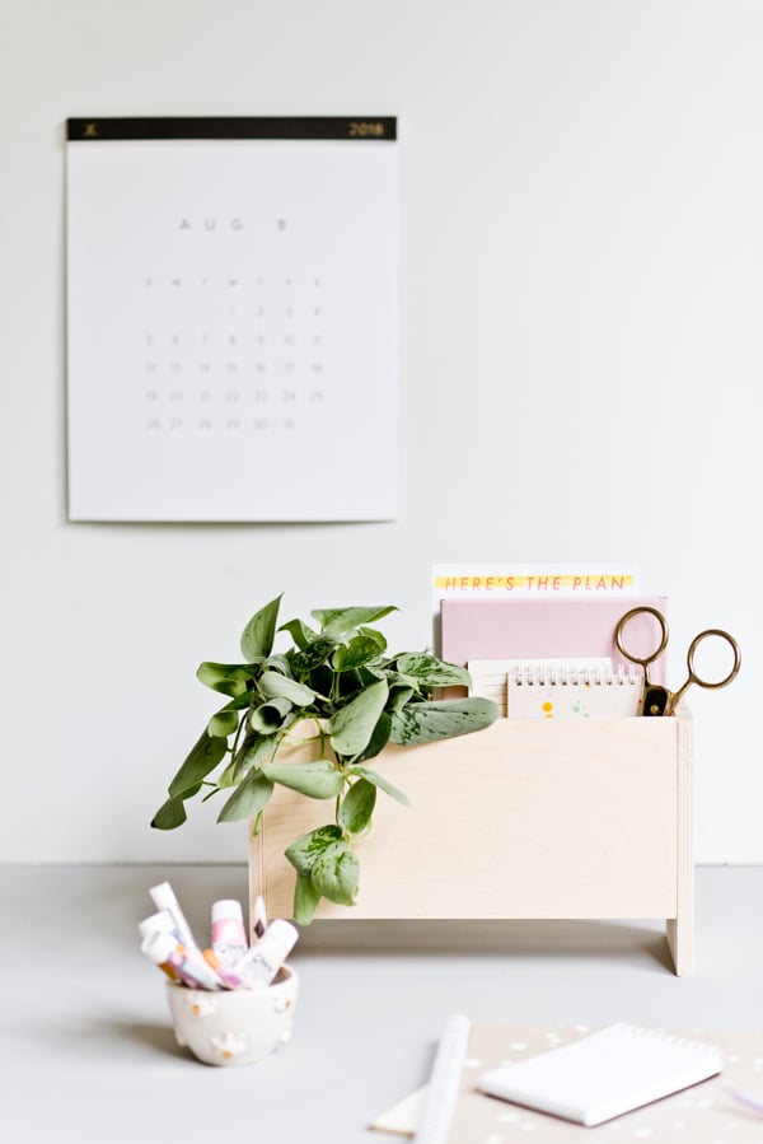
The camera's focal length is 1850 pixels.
range the wall calendar at (230, 320) to the white notepad at (605, 1074) - 0.674 metres
nearer the camera, the wooden desk organizer or the point at (111, 631) - The wooden desk organizer
estimated depth of the white notepad at (605, 1074) - 0.985 metres
nearer the camera, the speckled white bowl at (234, 1019) or the gold scissors - The speckled white bowl
the wall calendar observed depth - 1.417 metres
